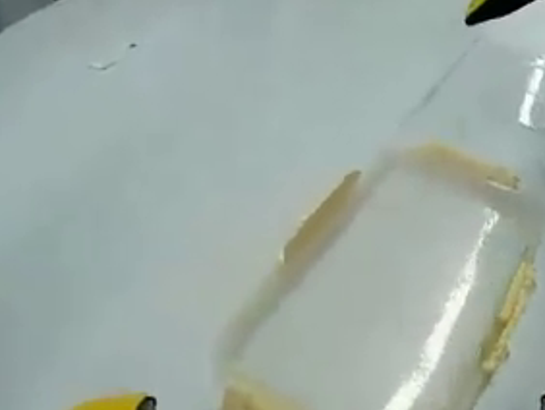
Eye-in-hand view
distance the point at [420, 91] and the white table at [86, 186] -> 272 mm.
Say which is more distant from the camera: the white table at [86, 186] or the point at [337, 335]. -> The white table at [86, 186].
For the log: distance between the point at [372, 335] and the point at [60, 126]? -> 342 mm.
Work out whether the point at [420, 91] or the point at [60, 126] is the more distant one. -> The point at [60, 126].
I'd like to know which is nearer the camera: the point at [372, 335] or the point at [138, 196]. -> The point at [372, 335].
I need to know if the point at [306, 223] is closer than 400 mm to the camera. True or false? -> True.
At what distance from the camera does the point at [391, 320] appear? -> 178 mm.
